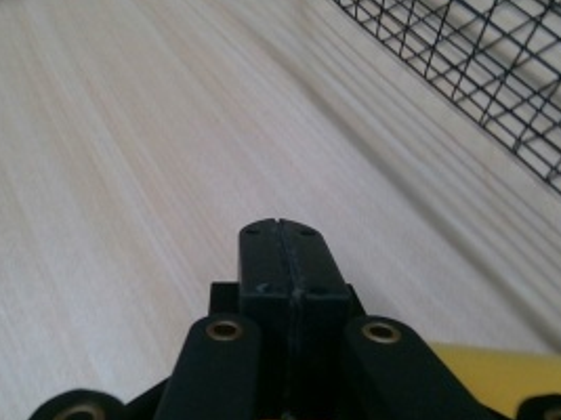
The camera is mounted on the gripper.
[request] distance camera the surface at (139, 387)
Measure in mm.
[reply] I'd say 126 millimeters.
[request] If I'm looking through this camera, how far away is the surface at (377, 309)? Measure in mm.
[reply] 136 millimeters.
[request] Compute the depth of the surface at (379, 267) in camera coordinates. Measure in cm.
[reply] 14.2 centimeters from the camera.
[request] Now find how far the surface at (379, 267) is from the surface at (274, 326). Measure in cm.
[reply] Approximately 7.3 centimeters.
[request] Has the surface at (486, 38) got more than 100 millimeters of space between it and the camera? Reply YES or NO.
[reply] YES
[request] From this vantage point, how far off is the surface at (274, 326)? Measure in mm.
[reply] Its depth is about 76 millimeters.
